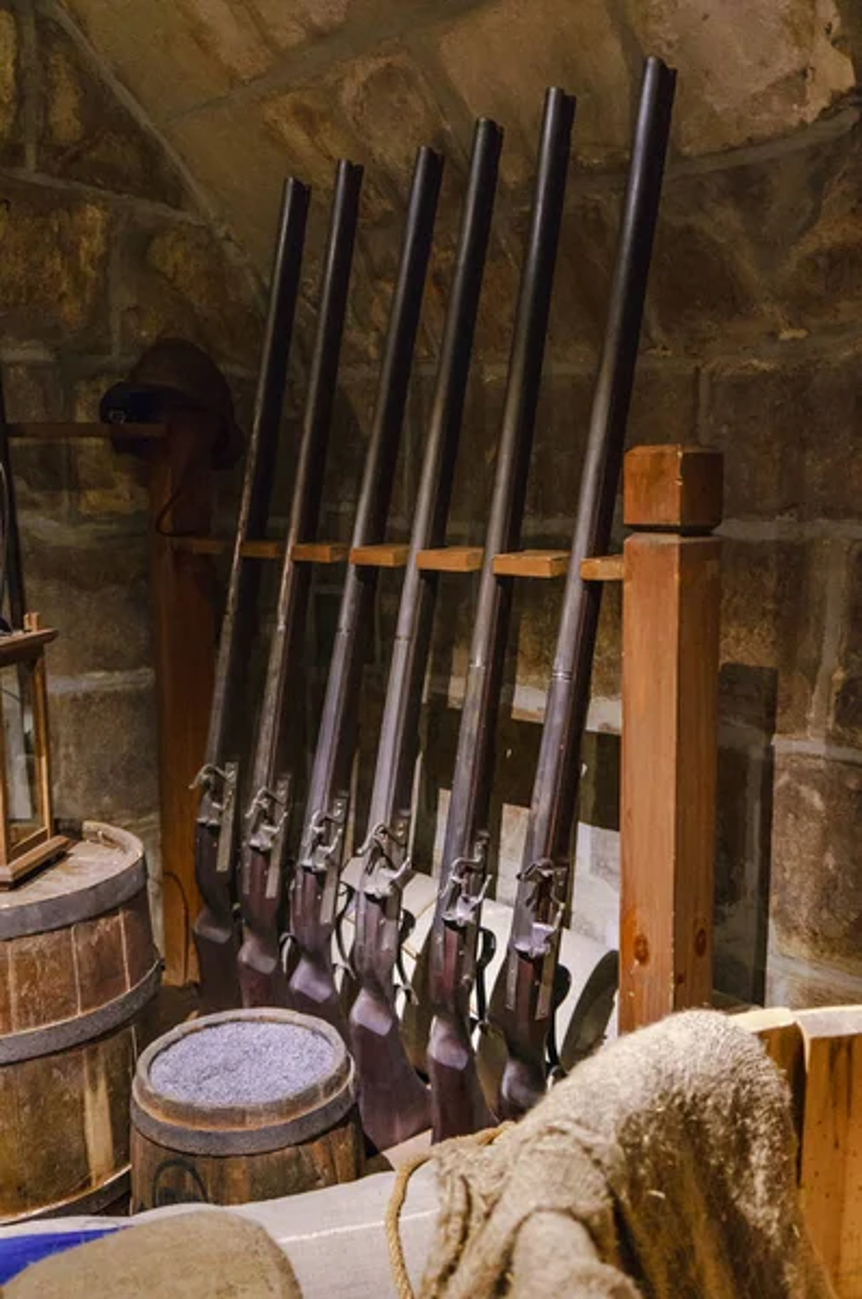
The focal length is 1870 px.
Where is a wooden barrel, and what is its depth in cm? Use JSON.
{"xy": [243, 1111], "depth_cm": 237.4}
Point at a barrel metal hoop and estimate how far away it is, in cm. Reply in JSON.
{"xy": [245, 1135], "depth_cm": 237.0}
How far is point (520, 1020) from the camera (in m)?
2.60
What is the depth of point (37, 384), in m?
3.27
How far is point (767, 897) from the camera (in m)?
2.76
